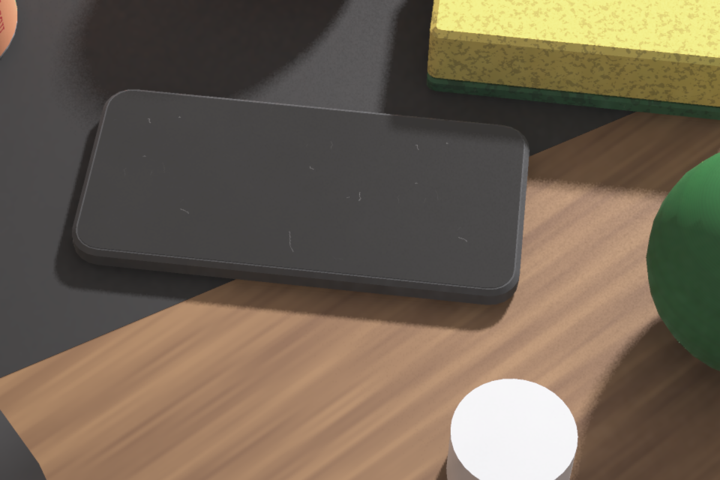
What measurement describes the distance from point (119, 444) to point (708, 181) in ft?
0.629

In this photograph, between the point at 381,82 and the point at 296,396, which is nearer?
the point at 296,396

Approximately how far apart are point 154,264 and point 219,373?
4.4cm

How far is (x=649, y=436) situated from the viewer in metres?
0.552

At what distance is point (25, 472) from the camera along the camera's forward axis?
0.369 metres

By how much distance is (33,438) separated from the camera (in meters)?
0.549

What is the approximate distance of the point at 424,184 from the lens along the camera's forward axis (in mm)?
596

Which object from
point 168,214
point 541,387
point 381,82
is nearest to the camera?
point 541,387

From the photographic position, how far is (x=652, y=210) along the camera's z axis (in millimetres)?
601

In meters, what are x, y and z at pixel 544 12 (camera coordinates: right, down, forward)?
(0.062, -0.077, 0.611)

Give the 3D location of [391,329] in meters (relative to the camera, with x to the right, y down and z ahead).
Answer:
(0.010, 0.028, 0.573)

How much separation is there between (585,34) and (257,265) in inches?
5.31

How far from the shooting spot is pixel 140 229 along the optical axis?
584 mm

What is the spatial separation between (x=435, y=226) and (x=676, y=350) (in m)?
0.086

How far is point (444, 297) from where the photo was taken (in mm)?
576

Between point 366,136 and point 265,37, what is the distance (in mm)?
63

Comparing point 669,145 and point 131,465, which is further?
point 669,145

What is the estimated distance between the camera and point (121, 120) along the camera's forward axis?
0.610m

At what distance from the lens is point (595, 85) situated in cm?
61.6

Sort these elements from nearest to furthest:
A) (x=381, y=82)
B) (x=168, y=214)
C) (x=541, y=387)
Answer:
(x=541, y=387) < (x=168, y=214) < (x=381, y=82)

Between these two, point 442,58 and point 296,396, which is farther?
point 442,58

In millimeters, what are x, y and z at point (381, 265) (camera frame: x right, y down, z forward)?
(7, 8, 577)

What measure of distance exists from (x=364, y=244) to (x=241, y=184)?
0.047 m
